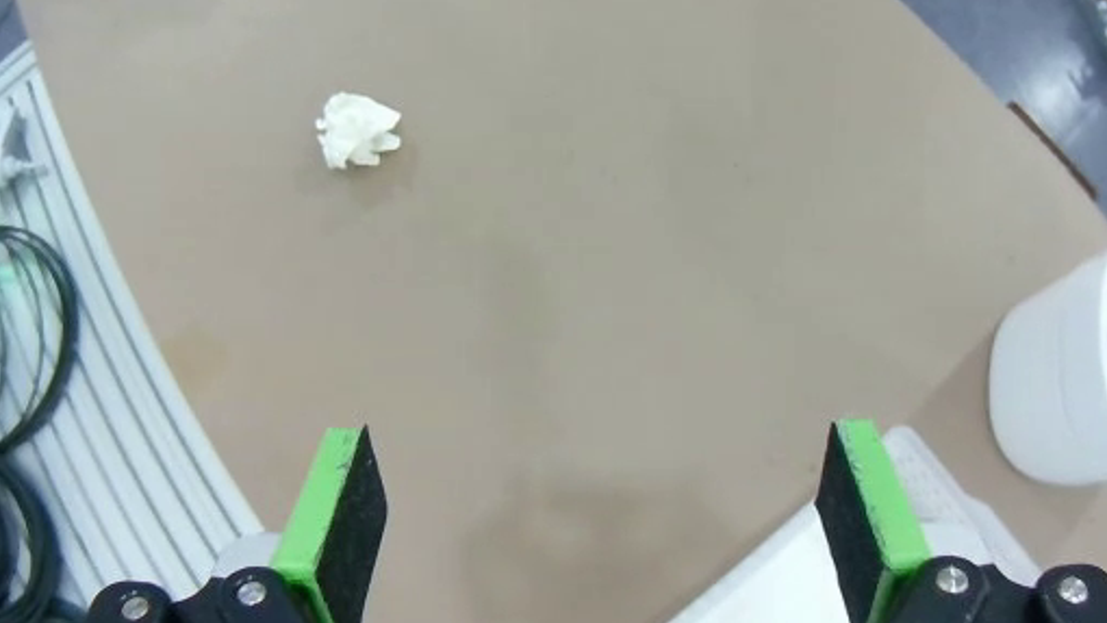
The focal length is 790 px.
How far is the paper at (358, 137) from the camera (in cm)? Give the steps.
True size ≈ 4.5 cm
Endpoints: (358, 96), (358, 163)
Size in pixels = 163 - 96 = 67 px
Depth = focal length × true size / size in pixels = 790 × 4.5 / 67 = 53.1 cm
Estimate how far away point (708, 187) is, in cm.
52.2
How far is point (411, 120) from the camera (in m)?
0.533
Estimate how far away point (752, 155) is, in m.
0.532
